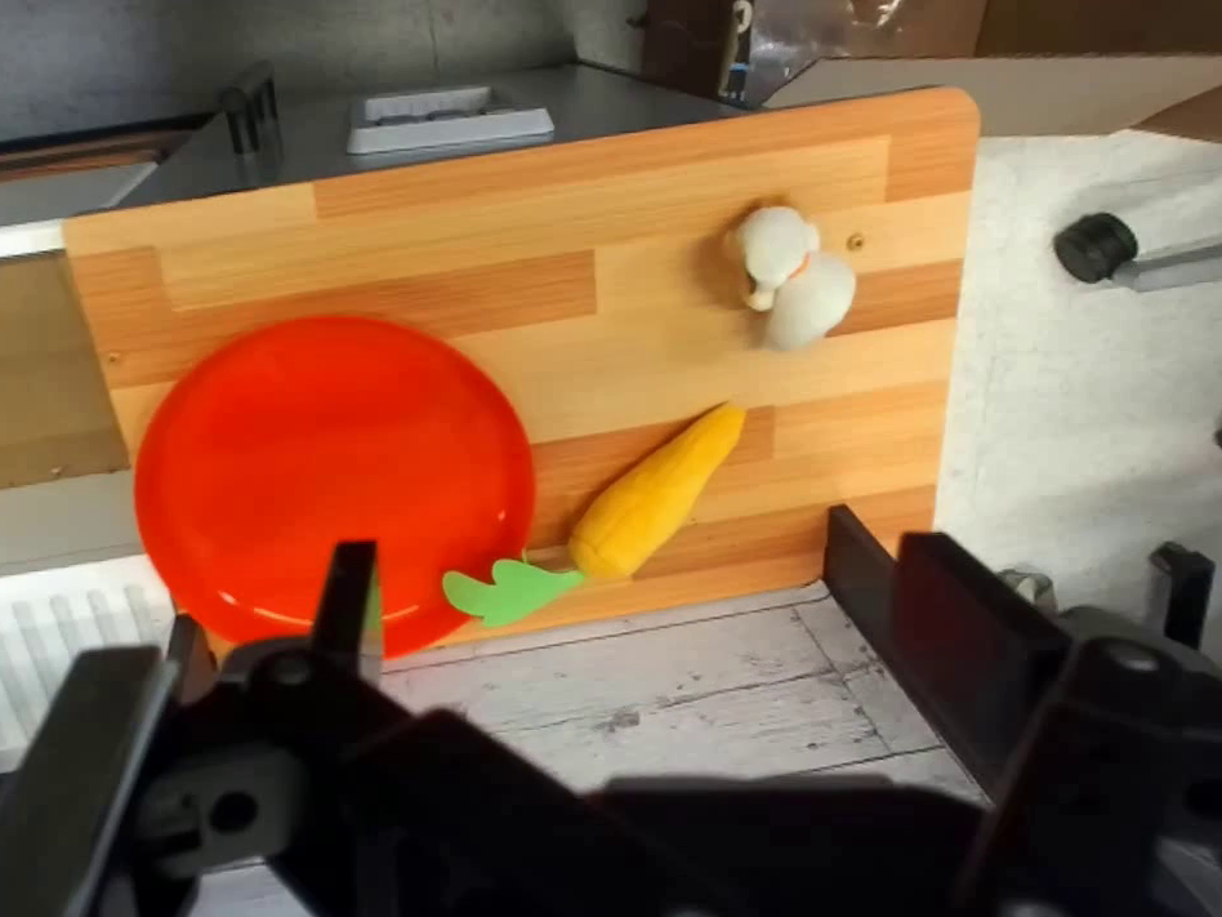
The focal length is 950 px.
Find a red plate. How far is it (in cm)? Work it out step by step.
Location: (326, 439)
Edges: (134, 470), (535, 495)
Size in the image = √((535 − 134)² + (495 − 470)²) = 402 px
Actual size ≈ 19.0 cm
Distance from the camera = focal length × actual size / size in the image = 950 × 19.0 / 402 = 44.9 cm
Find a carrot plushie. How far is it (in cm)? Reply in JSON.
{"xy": [655, 497], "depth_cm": 45.6}
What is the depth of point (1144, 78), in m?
0.631
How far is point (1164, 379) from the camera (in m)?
1.143
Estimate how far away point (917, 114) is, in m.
0.407
